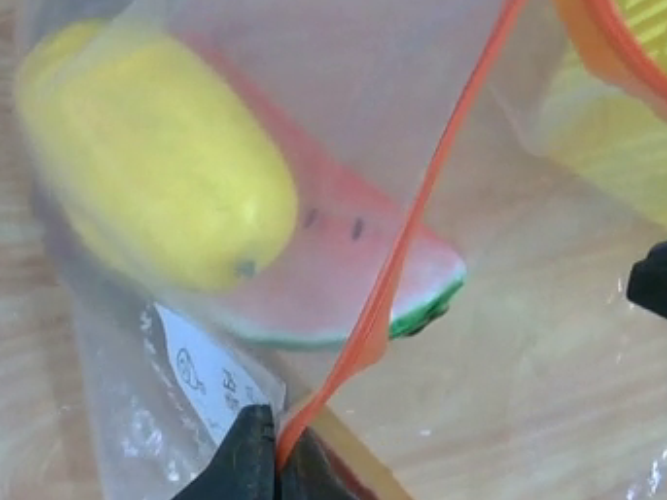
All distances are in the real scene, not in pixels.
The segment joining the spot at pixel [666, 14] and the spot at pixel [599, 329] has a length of 18.2 cm.
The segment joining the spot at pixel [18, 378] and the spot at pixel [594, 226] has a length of 33.3 cm.
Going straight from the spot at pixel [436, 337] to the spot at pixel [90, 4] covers 24.3 cm.
